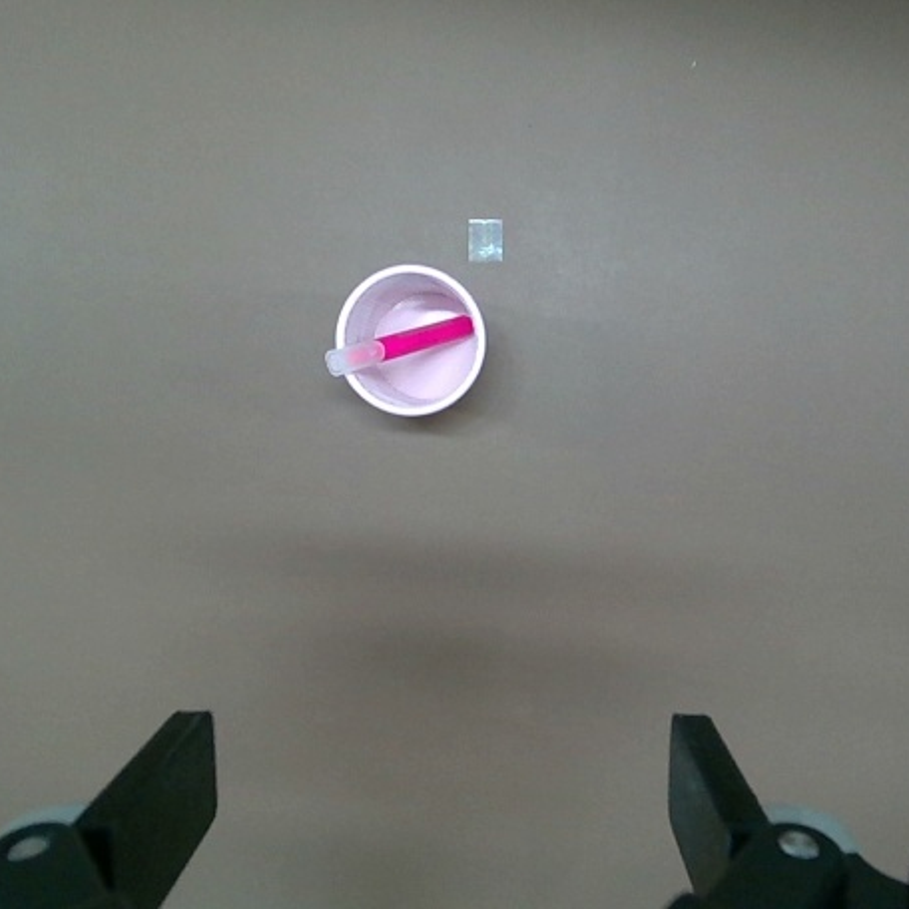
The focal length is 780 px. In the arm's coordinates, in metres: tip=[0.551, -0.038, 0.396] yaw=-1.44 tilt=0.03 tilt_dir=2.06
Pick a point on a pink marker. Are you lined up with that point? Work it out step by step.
Pink marker: at (349, 359)
Spot straight below the gripper: (497, 469)
Error right in the image: about -0.084 m
Error up in the image: about 0.082 m
Image right, in the arm's axes = (cos(yaw), sin(yaw)) = (cos(-1.44), sin(-1.44)) = (0.130, -0.991)
Image up, in the arm's axes = (-sin(yaw), cos(yaw)) = (0.991, 0.130)
Move = error right * image right + error up * image up = -0.084 * (0.130, -0.991) + 0.082 * (0.991, 0.130) = (0.070, 0.094) m
New position = tip + move = (0.551, -0.038) + (0.070, 0.094) = (0.621, 0.056) m
Length of the move = sqrt(0.070^2 + 0.094^2) = 0.117 m
Lined up (within 0.02 m)? 0.117 >= 0.02, so no
